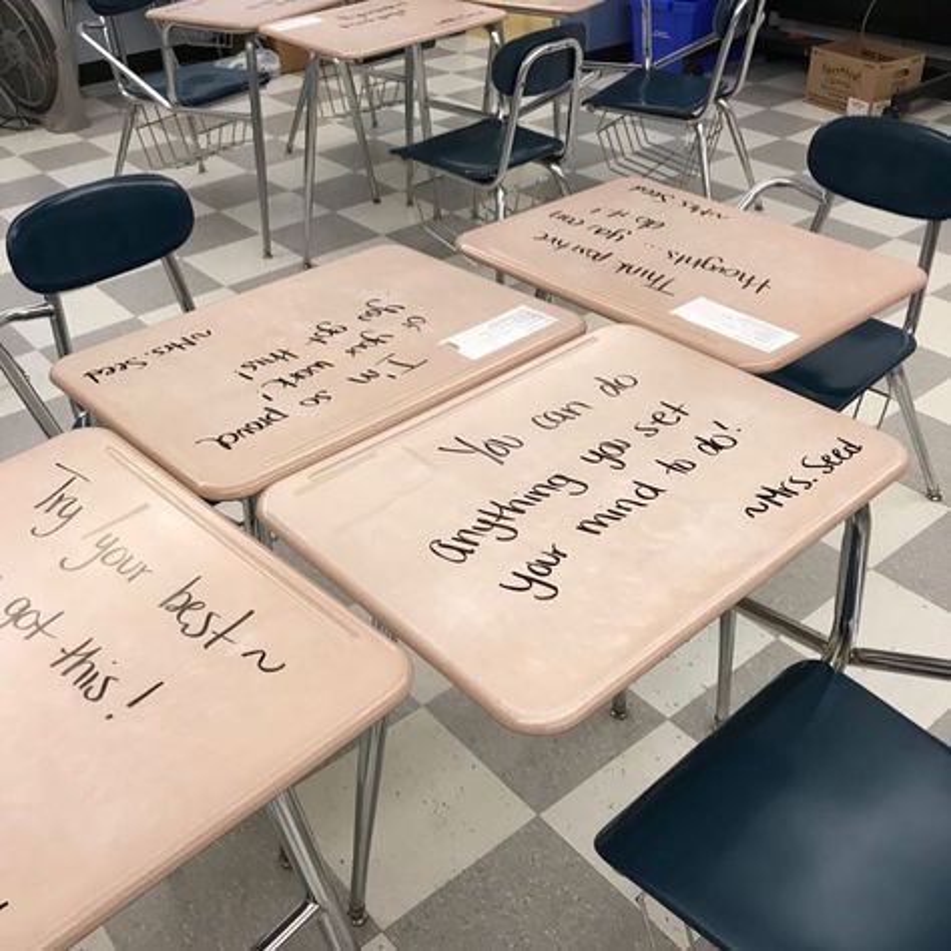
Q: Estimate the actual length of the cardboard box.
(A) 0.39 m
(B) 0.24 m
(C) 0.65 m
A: (A) 0.39 m
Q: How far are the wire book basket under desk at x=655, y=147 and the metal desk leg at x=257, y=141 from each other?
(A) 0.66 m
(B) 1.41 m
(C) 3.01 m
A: (B) 1.41 m
